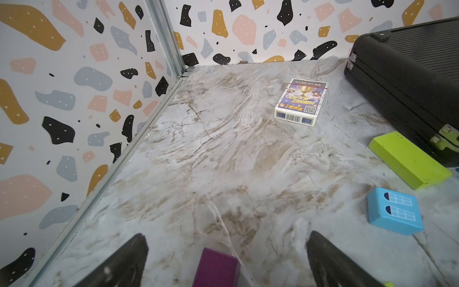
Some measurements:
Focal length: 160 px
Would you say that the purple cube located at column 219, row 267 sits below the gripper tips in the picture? Yes.
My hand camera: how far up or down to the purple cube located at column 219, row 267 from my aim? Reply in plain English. It's 0.043m down.
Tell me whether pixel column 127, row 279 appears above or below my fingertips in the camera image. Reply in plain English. In the camera image, pixel column 127, row 279 is below the fingertips.
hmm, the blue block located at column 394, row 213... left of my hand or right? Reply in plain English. Right.
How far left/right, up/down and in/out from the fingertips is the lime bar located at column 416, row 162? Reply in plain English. It's 0.195m right, 0.003m up and 0.079m forward.
